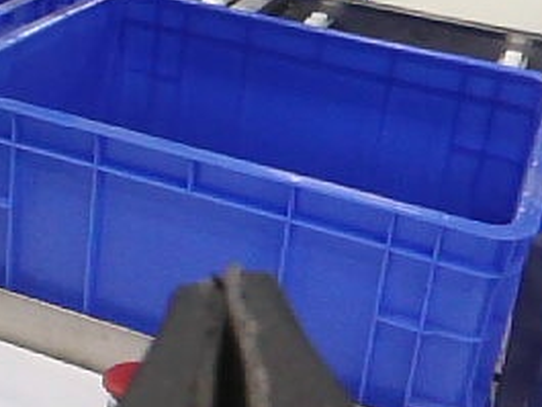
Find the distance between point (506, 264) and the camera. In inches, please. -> 22.9 in.
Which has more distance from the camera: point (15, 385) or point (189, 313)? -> Point (15, 385).
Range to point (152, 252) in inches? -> 26.1 in.
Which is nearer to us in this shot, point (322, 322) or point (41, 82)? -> Point (322, 322).
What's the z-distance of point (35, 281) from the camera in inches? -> 27.8 in.
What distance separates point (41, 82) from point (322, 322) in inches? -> 12.3 in.
